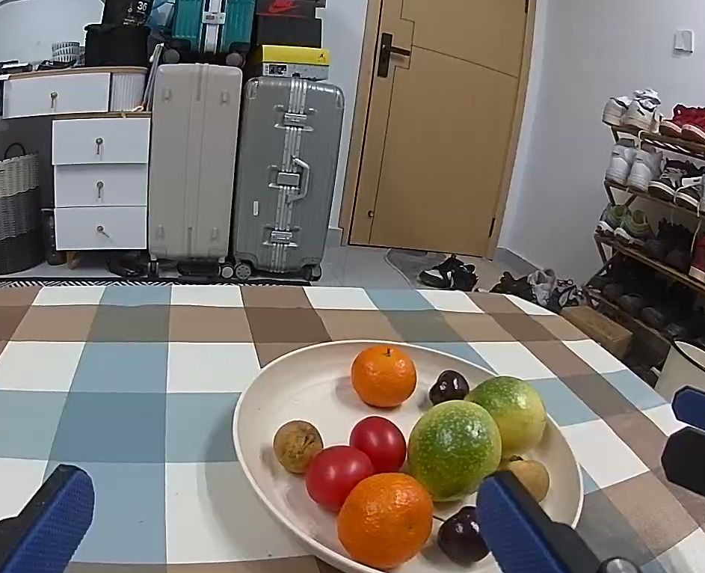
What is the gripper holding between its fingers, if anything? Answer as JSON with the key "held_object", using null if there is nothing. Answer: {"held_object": null}
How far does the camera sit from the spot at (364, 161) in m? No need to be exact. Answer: 2.4
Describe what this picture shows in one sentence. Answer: A plate of assorted fruit sits on a table with a checked cloth, with blue gripper fingers at the lower edges and suitcases, a wooden door and a shoe rack in the room behind.
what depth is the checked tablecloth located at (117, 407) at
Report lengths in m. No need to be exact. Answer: 0.3
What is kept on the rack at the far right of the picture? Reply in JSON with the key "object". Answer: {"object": "shoes"}
